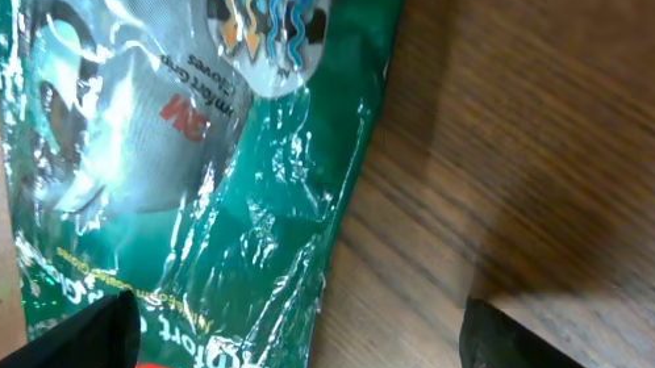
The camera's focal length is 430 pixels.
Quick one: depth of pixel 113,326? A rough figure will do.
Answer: 3 in
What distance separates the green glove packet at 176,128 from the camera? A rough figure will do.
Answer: 4 in
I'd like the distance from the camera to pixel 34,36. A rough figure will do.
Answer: 4 in
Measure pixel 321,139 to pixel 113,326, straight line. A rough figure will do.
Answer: 2 in
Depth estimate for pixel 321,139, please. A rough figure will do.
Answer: 4 in
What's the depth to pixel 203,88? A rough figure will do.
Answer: 4 in
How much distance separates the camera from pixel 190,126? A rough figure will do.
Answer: 4 in
